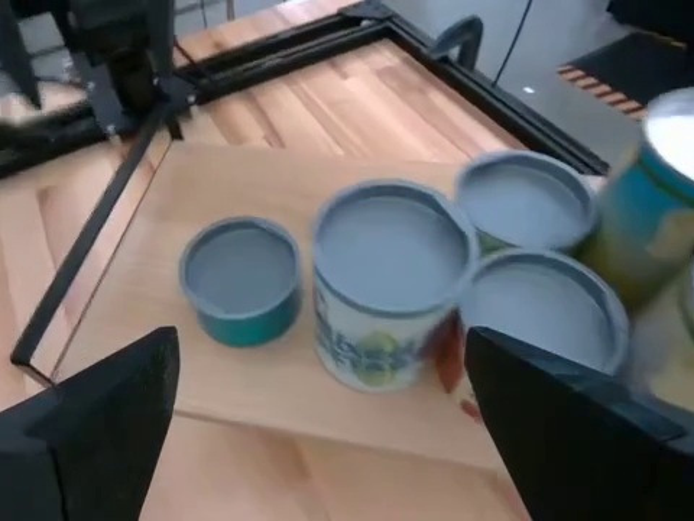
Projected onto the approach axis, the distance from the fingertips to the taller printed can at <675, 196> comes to 7.9 cm.
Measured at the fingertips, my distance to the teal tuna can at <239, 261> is 15.4 cm.
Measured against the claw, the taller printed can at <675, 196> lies right.
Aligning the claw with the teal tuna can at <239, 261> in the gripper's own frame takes 3.6 cm to the left and 3.4 cm down.
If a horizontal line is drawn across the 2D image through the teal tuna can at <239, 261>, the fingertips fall below it.
